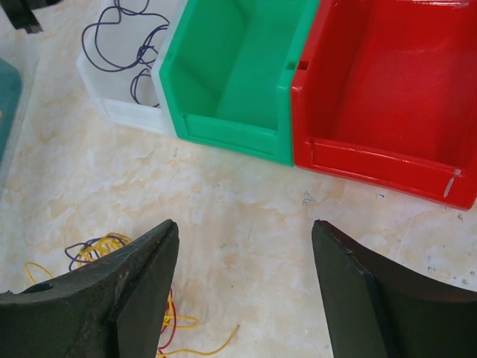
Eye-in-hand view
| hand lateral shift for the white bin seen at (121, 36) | left 13.8 centimetres |
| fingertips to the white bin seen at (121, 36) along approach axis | 25.9 centimetres |
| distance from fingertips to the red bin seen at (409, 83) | 19.3 centimetres |
